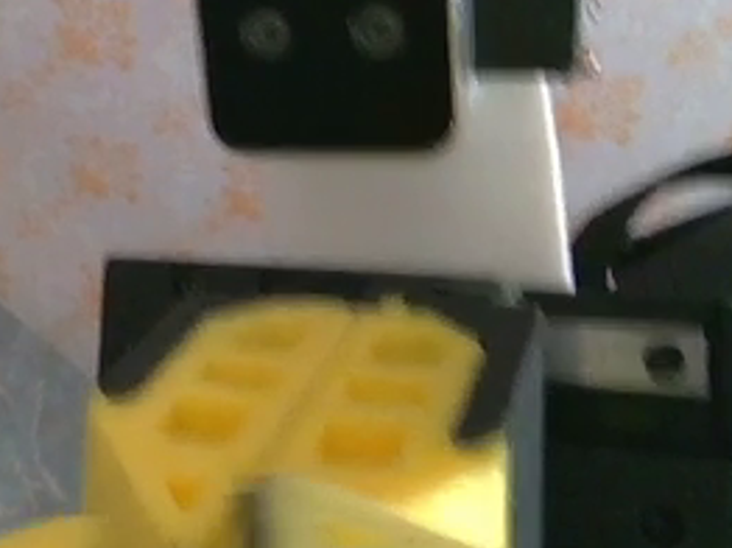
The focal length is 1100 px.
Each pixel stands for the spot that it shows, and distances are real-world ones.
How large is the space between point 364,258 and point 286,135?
0.025 metres

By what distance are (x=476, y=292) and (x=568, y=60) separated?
1.55 inches

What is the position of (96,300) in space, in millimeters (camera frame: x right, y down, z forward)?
(-177, 18, 714)

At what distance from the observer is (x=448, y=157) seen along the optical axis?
179mm

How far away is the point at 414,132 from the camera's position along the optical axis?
174mm

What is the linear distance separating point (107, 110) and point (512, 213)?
0.486m

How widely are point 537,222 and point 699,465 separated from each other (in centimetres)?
4.1

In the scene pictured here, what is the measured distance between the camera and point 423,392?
132 mm

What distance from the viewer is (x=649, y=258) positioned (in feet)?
0.835

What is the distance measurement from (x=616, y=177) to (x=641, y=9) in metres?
0.105

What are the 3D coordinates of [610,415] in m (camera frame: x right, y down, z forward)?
(0.036, 0.021, 0.180)

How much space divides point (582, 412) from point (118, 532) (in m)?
0.088

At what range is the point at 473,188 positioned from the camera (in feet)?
0.590

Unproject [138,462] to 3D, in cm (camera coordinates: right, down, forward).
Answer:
(-2.4, 2.0, 11.6)

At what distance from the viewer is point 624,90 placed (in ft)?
2.047

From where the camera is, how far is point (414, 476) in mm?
115

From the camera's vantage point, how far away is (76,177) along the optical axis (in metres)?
0.655

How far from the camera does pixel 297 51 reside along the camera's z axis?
0.172 m
